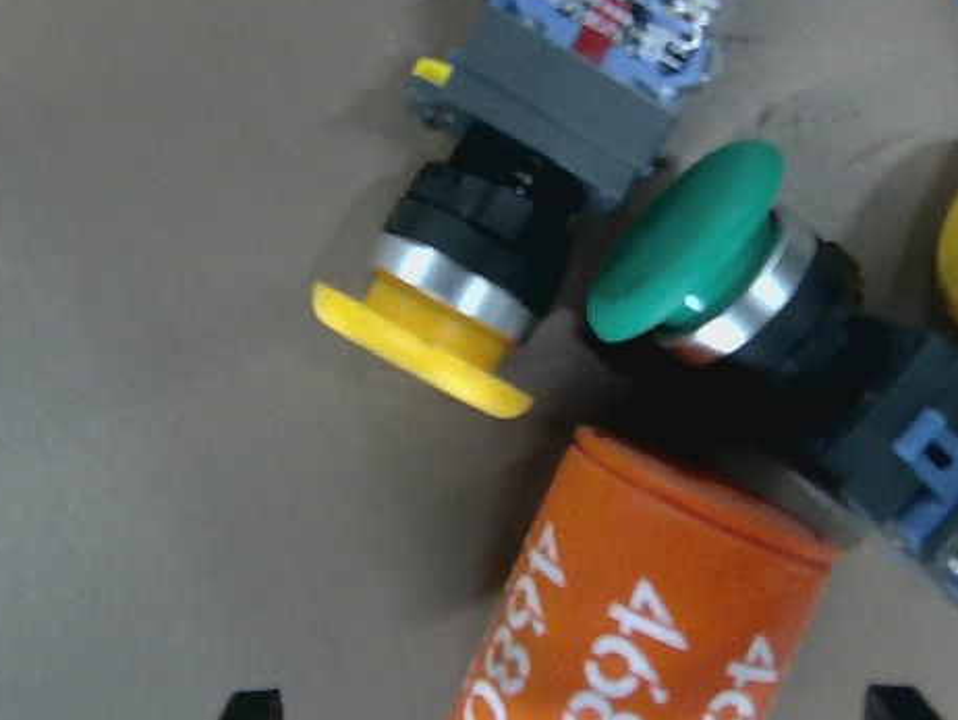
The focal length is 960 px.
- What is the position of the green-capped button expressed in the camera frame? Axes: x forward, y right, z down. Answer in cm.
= [13.3, 2.6, -1.4]
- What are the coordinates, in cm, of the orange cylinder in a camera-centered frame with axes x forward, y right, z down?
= [13.6, 2.0, 3.9]
